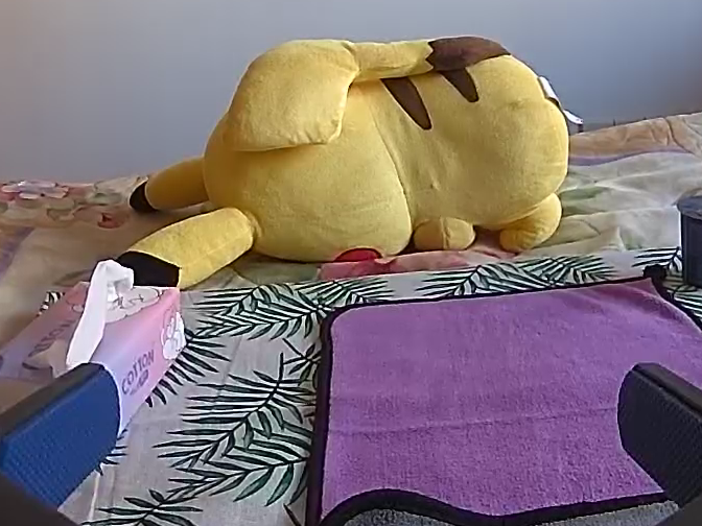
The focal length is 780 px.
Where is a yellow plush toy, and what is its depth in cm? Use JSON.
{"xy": [341, 148], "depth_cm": 76.5}
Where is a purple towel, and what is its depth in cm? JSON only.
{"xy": [468, 403], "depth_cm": 48.3}
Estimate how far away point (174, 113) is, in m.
1.821
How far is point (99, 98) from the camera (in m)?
1.798
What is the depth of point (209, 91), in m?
1.809
